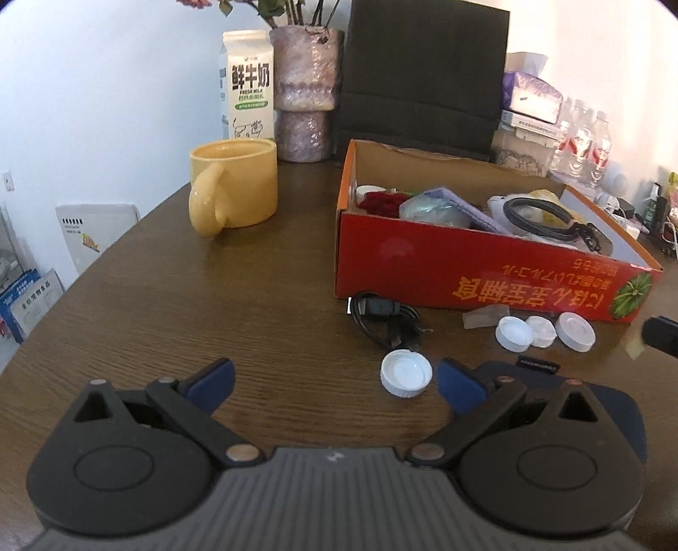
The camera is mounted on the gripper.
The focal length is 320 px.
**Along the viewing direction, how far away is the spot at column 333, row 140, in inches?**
20.5 inches

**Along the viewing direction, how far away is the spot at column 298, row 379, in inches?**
7.0 inches

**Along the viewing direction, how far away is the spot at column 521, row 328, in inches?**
8.2 inches

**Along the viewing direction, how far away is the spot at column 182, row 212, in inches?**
13.7 inches

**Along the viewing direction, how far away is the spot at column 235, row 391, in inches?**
6.6 inches

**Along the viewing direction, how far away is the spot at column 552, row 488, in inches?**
1.6 inches

